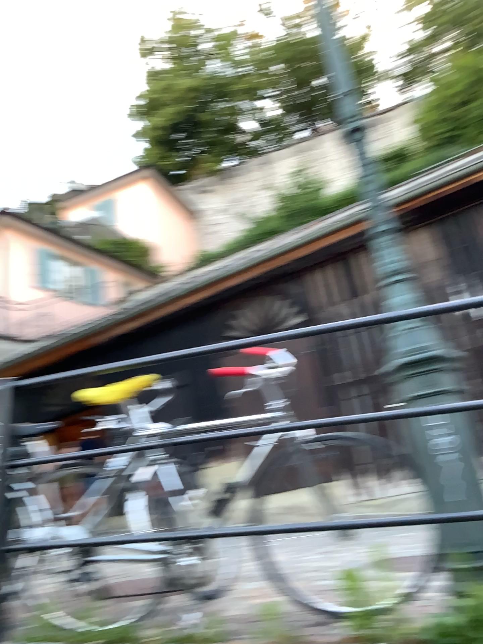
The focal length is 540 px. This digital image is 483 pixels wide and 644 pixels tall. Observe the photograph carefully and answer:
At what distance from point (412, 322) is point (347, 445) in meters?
0.49

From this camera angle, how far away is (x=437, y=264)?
190 centimetres

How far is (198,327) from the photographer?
209cm

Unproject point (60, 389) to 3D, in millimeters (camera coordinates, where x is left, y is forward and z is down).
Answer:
(697, 2076, 289)

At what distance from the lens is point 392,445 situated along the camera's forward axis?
1.85 meters

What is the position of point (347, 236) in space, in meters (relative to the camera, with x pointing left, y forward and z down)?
(-0.44, 2.20, -0.32)

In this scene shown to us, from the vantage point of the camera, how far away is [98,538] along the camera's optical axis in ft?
6.72

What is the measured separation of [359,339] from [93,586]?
208 centimetres

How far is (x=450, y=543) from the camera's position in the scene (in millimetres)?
1705

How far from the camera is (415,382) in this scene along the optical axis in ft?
6.07

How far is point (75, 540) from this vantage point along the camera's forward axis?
6.95 feet

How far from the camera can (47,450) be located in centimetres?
200

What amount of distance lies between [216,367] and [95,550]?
933 mm

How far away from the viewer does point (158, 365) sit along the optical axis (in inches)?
76.5

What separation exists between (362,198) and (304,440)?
101cm

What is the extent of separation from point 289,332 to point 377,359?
330 mm

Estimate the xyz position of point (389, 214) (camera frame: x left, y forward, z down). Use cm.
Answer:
(-58, 210, -40)
